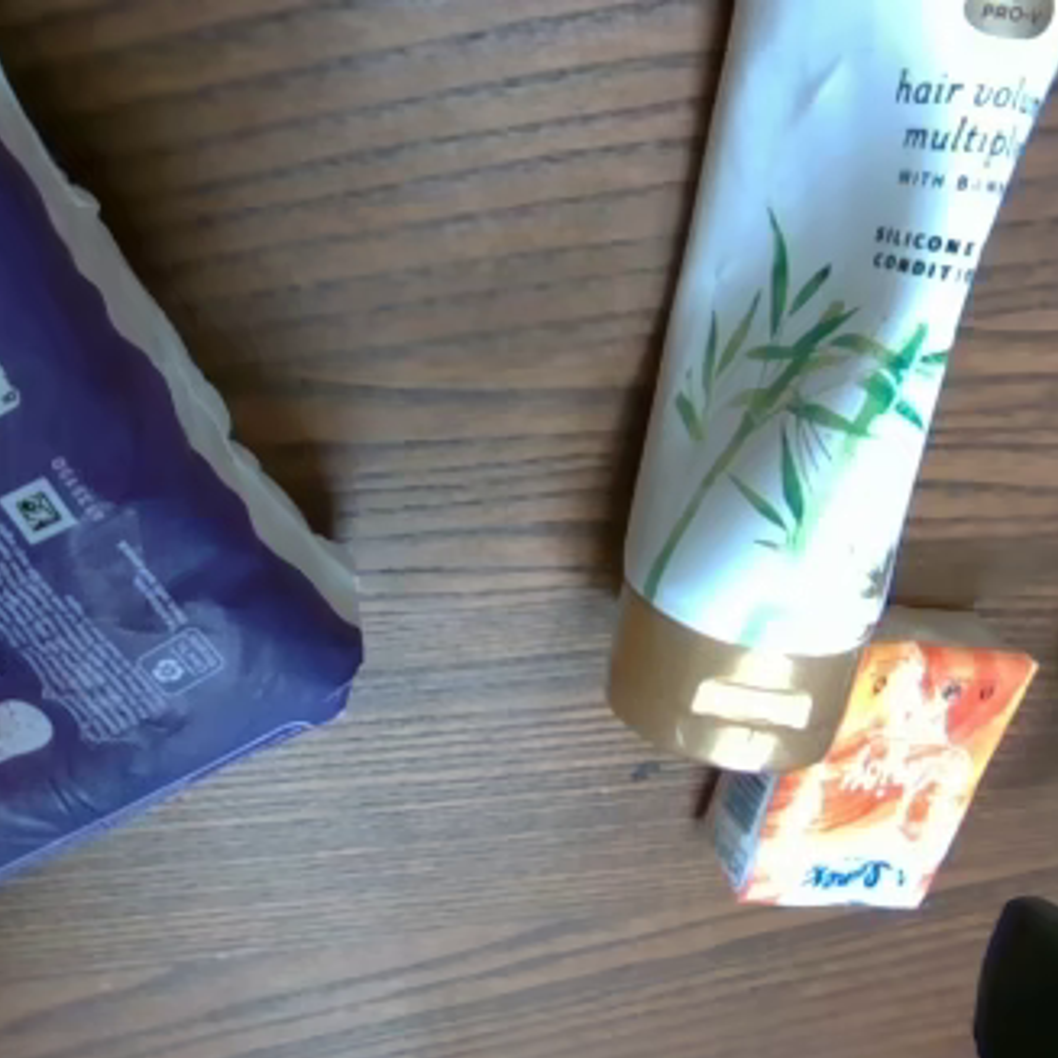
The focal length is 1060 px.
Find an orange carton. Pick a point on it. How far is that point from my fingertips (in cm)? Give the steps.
Where the fingertips would meet: pixel (397, 957), depth ≈ 9.5 cm
Orange carton: pixel (833, 829), depth ≈ 24.6 cm
Ahead = object depth - fingertip depth = 24.6 - 9.5 = 15.1 cm
Right of the fingertips ≈ 10.1 cm
Down from the fingertips ≈ 2.4 cm
Total distance = sqrt(ahead^2 + right^2 + down^2) = sqrt(15.1^2 + 10.1^2 + 2.4^2) = 18.3 cm
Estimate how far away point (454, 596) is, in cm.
23.5
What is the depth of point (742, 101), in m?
0.175
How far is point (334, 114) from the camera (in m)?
0.182
